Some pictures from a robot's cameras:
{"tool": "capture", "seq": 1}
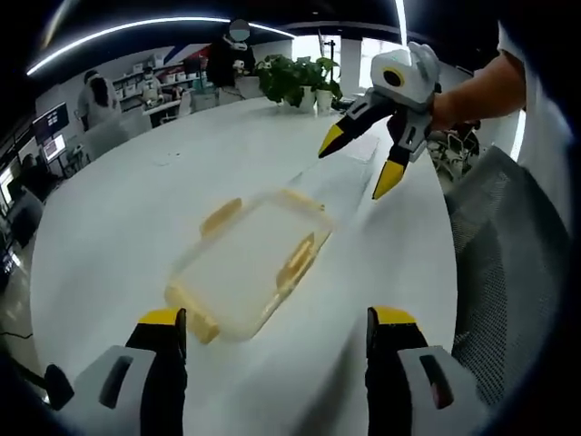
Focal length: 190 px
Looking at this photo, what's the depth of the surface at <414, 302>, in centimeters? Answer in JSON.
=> {"estimate_cm": 14.8}
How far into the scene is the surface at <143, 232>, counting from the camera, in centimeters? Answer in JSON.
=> {"estimate_cm": 21.8}
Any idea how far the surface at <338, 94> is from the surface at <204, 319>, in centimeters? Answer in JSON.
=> {"estimate_cm": 89.1}
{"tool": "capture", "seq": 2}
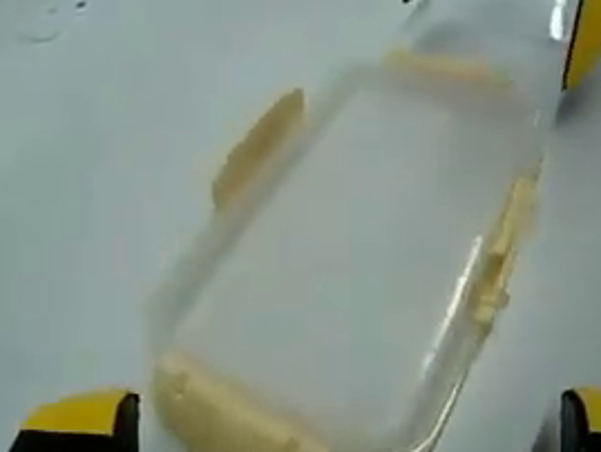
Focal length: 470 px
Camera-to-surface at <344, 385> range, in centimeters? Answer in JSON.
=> {"estimate_cm": 14.9}
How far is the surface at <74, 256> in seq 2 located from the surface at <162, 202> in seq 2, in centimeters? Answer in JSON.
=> {"estimate_cm": 5.0}
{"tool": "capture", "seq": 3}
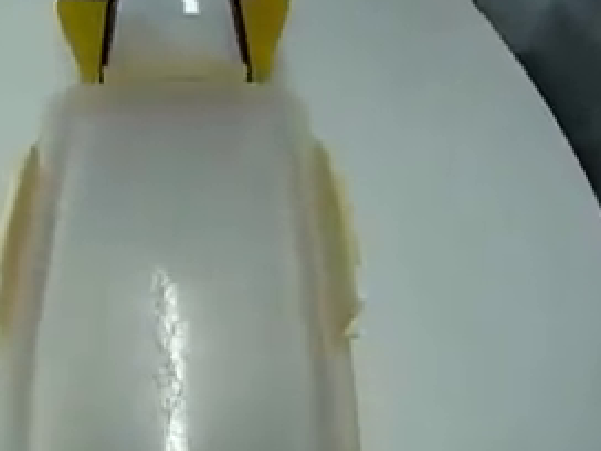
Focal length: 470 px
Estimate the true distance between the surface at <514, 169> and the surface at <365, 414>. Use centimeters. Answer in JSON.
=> {"estimate_cm": 15.0}
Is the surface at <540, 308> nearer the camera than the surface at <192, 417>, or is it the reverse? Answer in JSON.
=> {"estimate": "surface at <192, 417>"}
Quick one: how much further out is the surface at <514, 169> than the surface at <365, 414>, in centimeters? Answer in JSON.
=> {"estimate_cm": 8.3}
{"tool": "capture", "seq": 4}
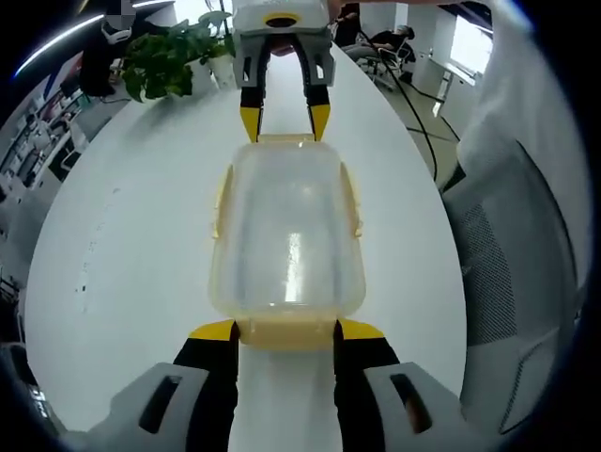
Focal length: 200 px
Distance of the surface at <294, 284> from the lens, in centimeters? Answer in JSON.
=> {"estimate_cm": 17.4}
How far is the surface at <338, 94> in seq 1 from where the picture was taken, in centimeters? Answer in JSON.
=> {"estimate_cm": 69.1}
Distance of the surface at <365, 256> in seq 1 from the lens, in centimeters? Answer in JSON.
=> {"estimate_cm": 19.5}
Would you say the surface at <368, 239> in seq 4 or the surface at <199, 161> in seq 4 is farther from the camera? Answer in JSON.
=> {"estimate": "surface at <199, 161> in seq 4"}
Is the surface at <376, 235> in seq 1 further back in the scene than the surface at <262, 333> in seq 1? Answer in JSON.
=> {"estimate": true}
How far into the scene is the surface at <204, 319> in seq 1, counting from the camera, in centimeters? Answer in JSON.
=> {"estimate_cm": 13.3}
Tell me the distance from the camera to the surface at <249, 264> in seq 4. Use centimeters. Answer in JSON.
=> {"estimate_cm": 18.3}
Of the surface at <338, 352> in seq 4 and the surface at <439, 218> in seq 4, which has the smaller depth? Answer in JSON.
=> {"estimate": "surface at <338, 352> in seq 4"}
